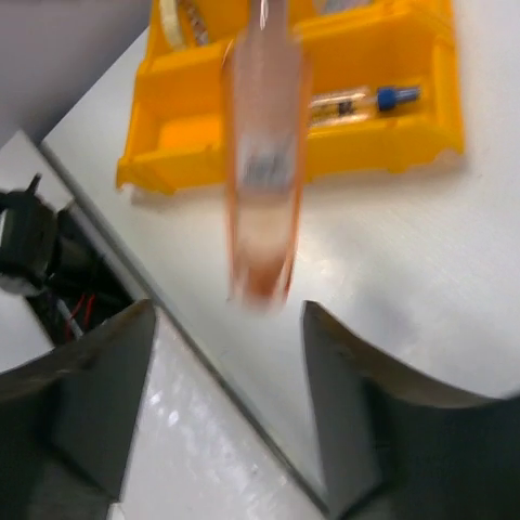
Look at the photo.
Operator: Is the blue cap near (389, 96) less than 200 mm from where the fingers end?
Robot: No.
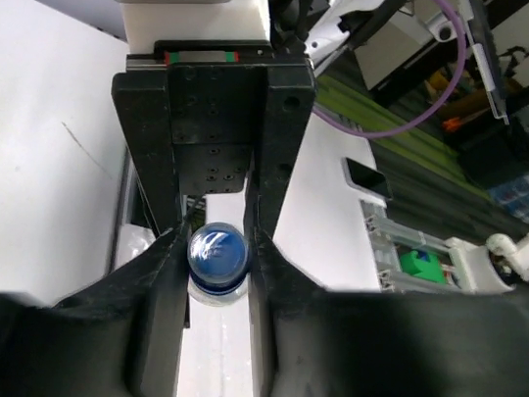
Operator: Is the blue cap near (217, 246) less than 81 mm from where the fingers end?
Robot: Yes.
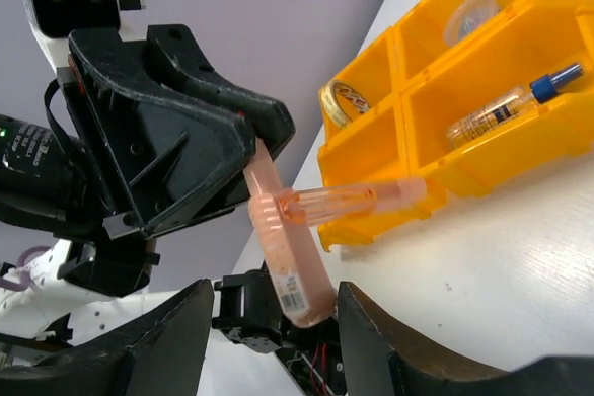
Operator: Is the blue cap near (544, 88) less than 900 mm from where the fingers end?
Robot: Yes.
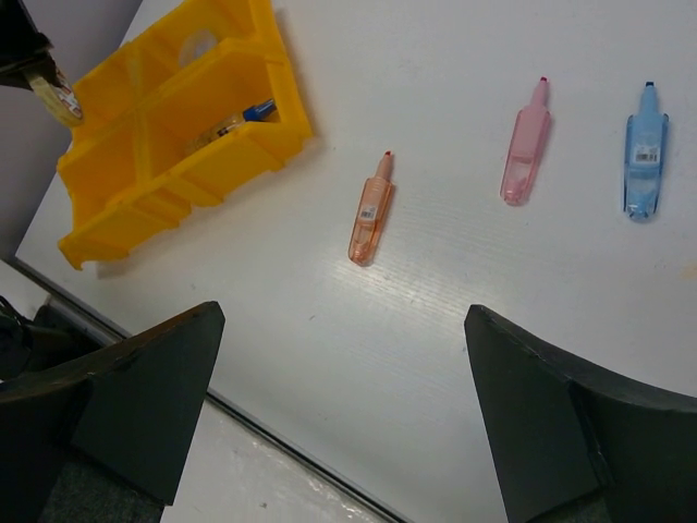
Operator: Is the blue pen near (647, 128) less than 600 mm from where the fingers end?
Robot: Yes.
